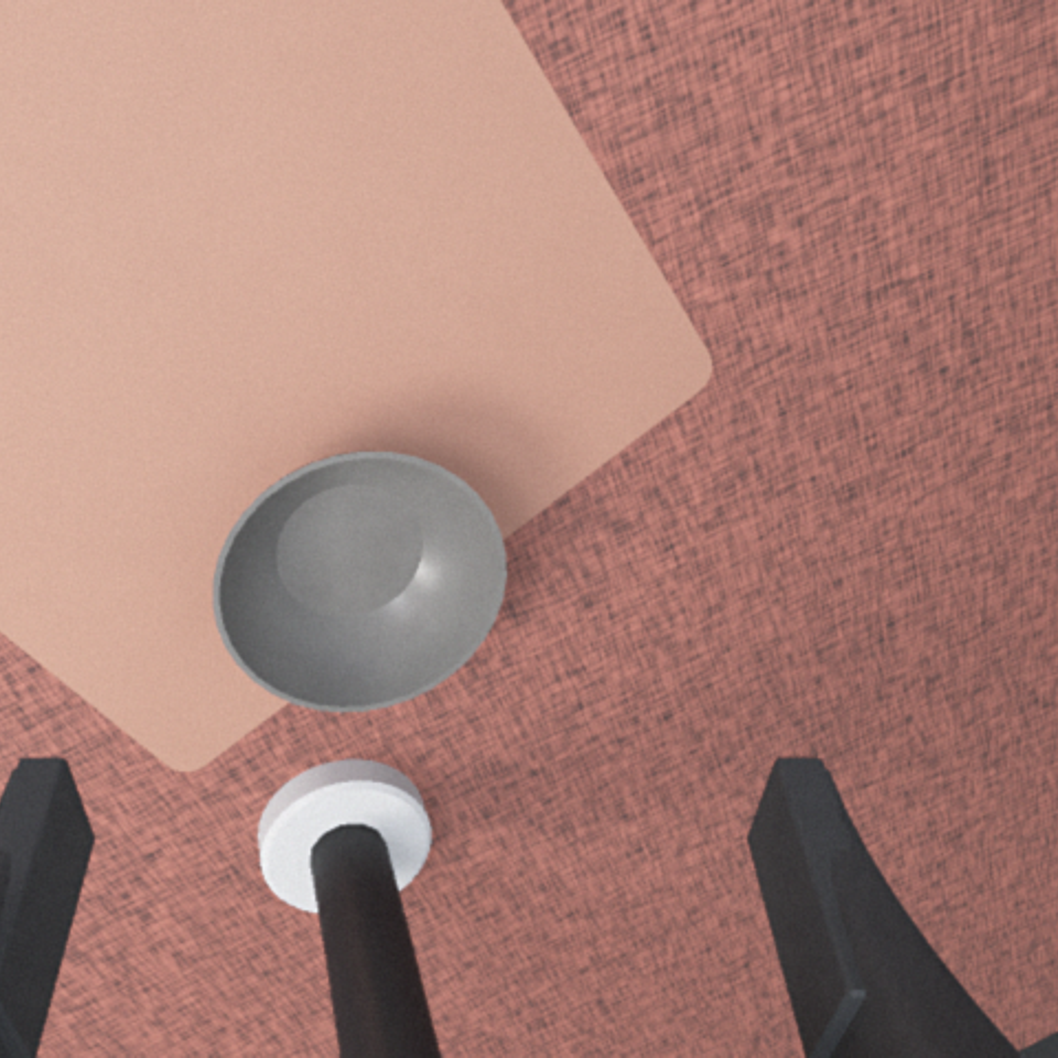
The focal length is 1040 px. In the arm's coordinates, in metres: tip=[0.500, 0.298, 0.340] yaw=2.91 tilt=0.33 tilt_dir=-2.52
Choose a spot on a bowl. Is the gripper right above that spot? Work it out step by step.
Bowl: pixel (358, 580)
Spot straight below the gripper: (240, 249)
Offset right in the picture: about 0.044 m
Offset up in the picture: about -0.154 m
Picture right, in the arm's axes = (cos(yaw), sin(yaw)) = (cos(2.91), sin(2.91)) = (-0.973, 0.230)
Picture up, in the arm's axes = (-sin(yaw), cos(yaw)) = (-0.230, -0.973)
Move = offset right * picture right + offset up * picture up = 0.044 * (-0.973, 0.230) + (-0.154) * (-0.230, -0.973) = (-0.007, 0.160) m
Goal = tip + move = (0.500, 0.298) + (-0.007, 0.160) = (0.493, 0.458) m
Distance to move = sqrt((-0.007)^2 + 0.160^2) = 0.160 m
Lined up (within 0.02 m)? 0.160 >= 0.02, so no
